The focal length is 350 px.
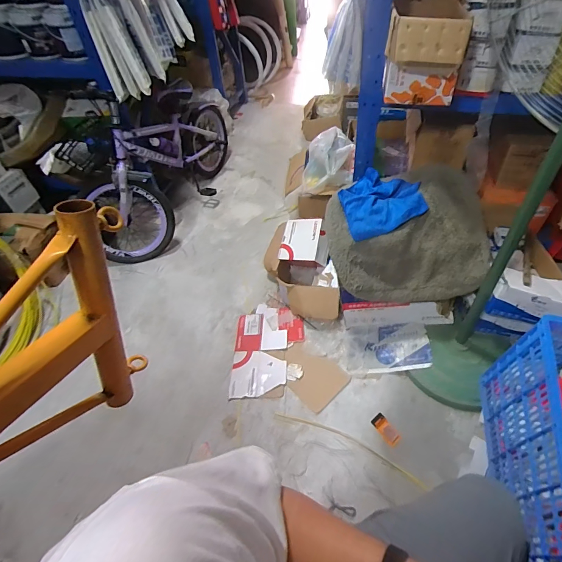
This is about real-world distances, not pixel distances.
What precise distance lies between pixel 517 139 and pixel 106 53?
4.932 feet

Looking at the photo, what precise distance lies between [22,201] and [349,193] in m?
1.450

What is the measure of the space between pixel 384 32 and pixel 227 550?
119.9 centimetres

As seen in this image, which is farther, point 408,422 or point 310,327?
point 310,327

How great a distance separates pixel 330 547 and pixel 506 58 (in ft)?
4.109

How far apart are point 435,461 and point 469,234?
717mm

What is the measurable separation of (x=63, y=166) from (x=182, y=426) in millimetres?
1118

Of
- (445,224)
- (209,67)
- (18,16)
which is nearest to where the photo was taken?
(445,224)

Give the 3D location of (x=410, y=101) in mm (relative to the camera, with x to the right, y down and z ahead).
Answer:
(396, -548, 991)

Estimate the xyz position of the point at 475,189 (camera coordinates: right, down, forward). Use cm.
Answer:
(72.7, -34.2, 121.4)

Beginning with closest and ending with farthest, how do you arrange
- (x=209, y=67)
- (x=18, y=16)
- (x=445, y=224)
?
(x=445, y=224) → (x=18, y=16) → (x=209, y=67)

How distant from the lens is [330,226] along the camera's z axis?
1176mm

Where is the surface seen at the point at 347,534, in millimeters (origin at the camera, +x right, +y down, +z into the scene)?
(72, 258, 379)

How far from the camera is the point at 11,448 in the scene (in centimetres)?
61.1

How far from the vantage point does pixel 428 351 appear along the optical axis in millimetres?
1253

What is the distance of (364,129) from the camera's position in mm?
1186

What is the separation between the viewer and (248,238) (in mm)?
1794

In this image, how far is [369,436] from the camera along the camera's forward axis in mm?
1143

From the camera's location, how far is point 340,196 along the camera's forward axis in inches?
46.23

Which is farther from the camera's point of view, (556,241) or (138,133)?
(138,133)

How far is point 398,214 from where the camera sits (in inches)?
44.04

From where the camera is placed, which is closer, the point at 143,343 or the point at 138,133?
the point at 143,343

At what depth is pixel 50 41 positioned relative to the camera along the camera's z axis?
4.468 feet
